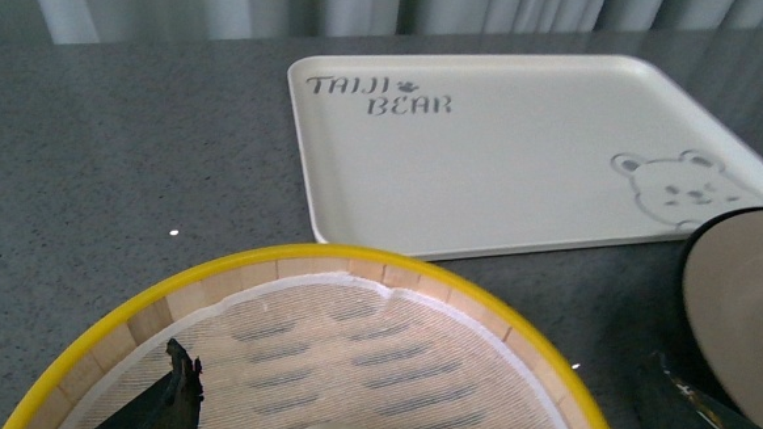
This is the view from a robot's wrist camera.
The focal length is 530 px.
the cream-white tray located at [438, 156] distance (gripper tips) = 34.3cm.
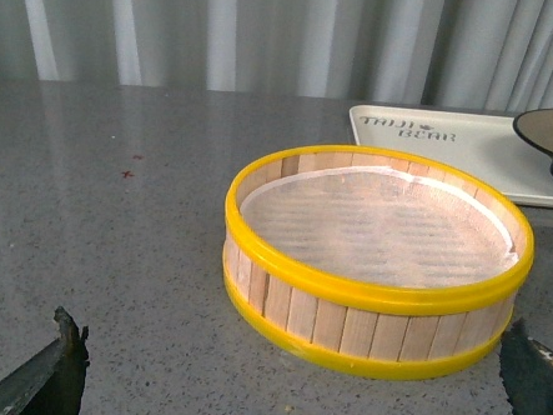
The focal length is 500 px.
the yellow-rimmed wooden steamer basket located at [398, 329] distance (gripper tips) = 19.8cm.
